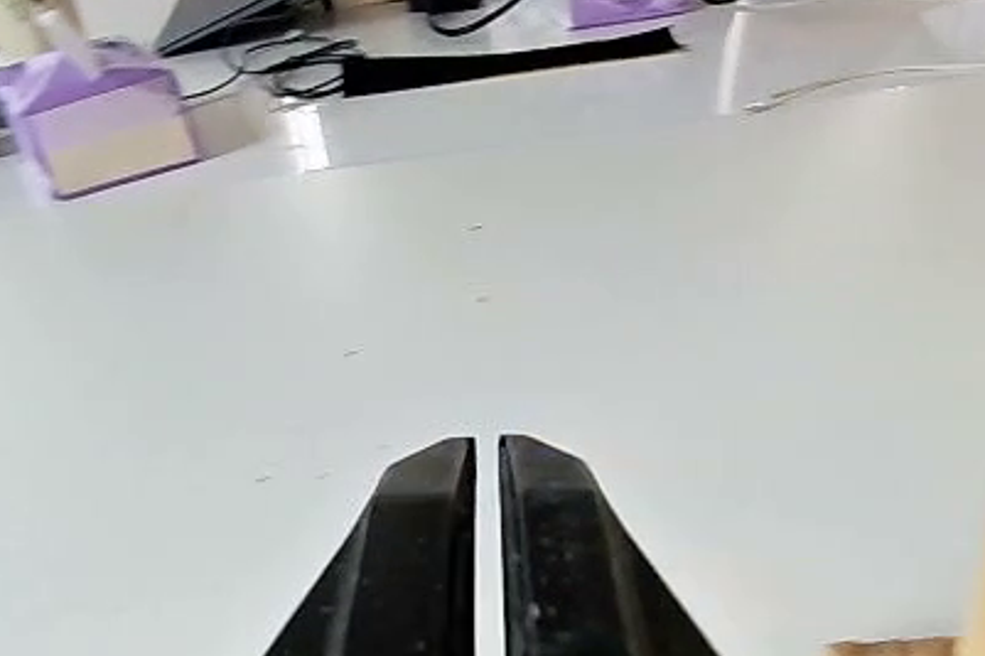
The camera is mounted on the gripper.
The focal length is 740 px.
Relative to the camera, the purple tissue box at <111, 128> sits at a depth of 47.8 centimetres.
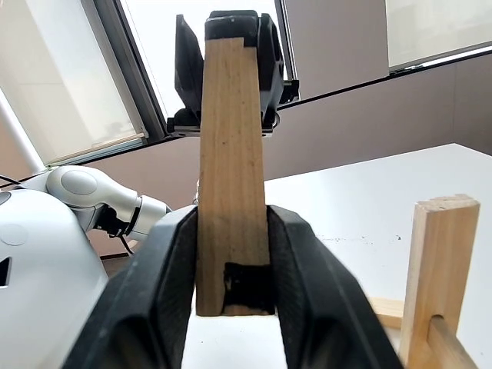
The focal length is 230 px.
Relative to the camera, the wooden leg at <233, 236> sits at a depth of 9.5 centimetres.
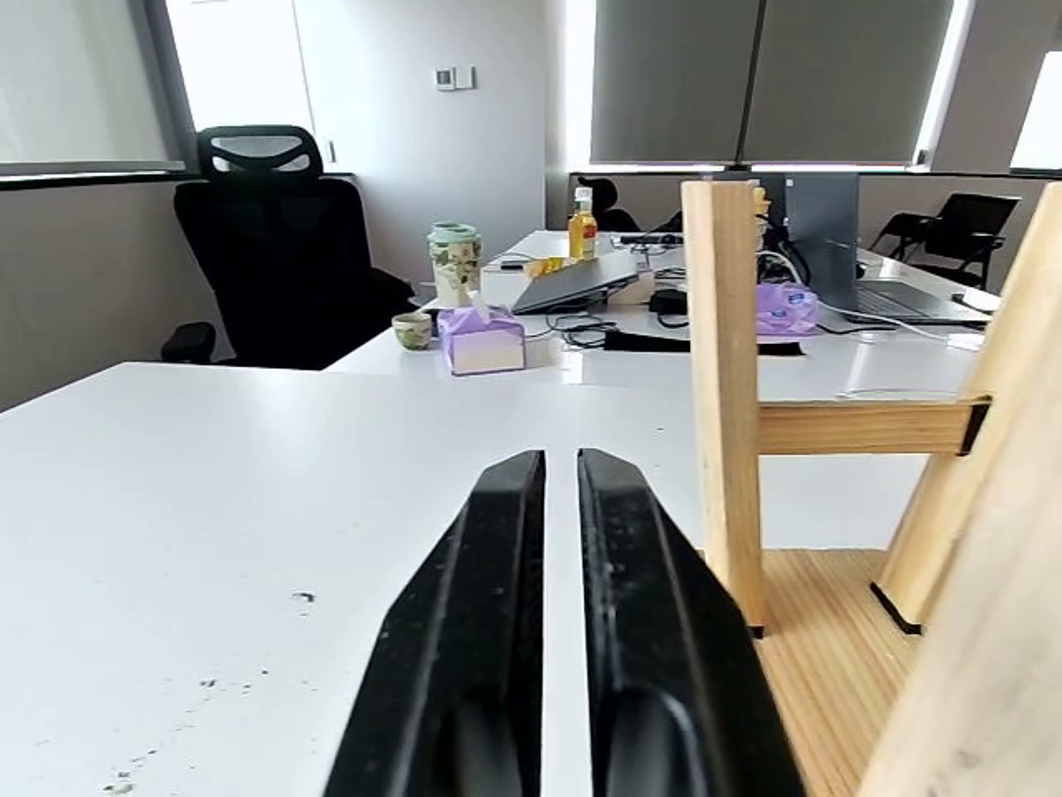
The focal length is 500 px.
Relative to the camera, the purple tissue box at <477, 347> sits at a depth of 62.9 centimetres.
